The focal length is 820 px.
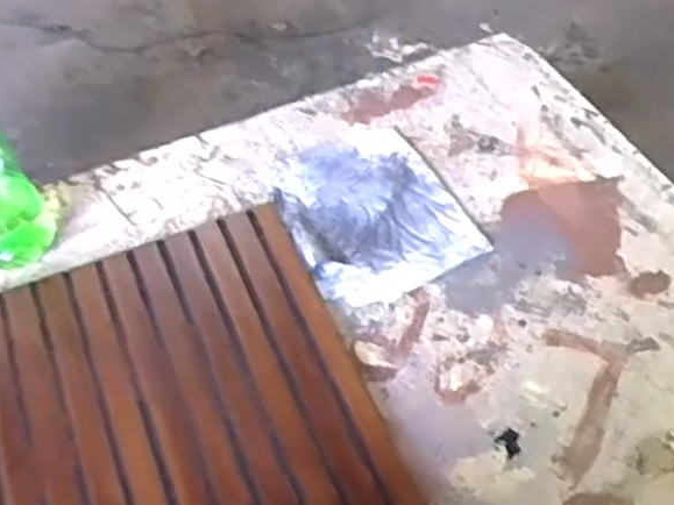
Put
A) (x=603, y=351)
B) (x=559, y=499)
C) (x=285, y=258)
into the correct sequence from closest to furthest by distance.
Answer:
(x=559, y=499), (x=603, y=351), (x=285, y=258)

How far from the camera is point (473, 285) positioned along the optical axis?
803 mm

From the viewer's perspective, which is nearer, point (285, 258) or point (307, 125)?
point (285, 258)

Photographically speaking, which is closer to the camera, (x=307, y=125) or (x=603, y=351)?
(x=603, y=351)

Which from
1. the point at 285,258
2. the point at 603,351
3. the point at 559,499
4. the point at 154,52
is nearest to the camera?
the point at 559,499

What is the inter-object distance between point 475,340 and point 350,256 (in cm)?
16.3

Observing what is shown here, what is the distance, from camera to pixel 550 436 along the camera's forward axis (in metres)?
0.694

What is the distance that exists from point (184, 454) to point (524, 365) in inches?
12.27

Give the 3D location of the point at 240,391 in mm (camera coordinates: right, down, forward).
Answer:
(-87, 128, 756)

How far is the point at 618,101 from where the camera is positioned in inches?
85.06

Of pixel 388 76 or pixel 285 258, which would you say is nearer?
pixel 285 258

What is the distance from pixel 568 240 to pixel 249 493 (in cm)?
41.0

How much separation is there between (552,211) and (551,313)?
13.8 cm

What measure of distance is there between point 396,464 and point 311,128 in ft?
1.501

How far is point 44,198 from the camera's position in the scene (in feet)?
2.991

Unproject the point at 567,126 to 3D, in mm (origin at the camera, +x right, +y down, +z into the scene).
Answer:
(277, -151, 963)

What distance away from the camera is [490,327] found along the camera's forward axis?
771 mm

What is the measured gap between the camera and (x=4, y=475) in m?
0.710

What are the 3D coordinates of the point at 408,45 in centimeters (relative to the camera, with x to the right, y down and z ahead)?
(22.4, -63.1, 253.5)

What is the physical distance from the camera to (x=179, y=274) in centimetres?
83.7

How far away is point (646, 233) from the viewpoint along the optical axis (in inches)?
32.95

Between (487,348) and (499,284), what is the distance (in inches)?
3.00

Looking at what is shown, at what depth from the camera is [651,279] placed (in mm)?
799
